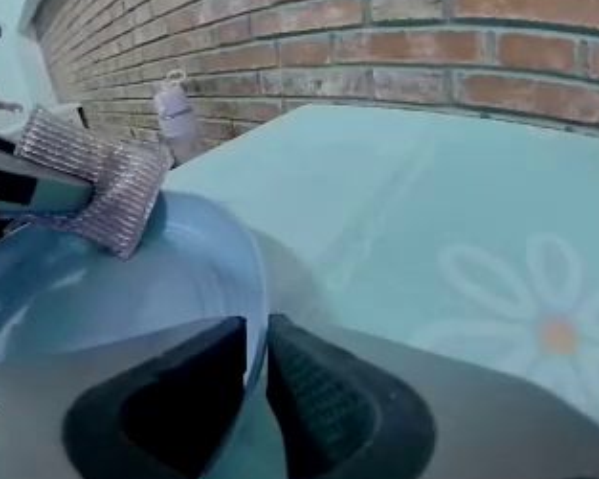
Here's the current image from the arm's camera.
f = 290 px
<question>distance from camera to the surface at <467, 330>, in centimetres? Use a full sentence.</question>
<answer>The distance between the camera and the surface at <467, 330> comes out to 14 cm.</answer>
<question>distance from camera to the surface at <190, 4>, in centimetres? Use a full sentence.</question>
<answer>The distance between the camera and the surface at <190, 4> comes out to 50 cm.</answer>
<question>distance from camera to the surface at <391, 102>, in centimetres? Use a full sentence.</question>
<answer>The distance between the camera and the surface at <391, 102> comes out to 43 cm.</answer>
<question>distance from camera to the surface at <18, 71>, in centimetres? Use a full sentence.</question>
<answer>The distance between the camera and the surface at <18, 71> comes out to 132 cm.</answer>
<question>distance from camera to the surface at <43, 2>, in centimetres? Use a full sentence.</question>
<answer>The distance between the camera and the surface at <43, 2> comes out to 95 cm.</answer>
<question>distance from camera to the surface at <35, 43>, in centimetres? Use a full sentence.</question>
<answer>The distance between the camera and the surface at <35, 43> comes out to 133 cm.</answer>
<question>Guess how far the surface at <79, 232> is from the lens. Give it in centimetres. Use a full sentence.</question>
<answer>In camera coordinates, the surface at <79, 232> has a depth of 19 cm.</answer>
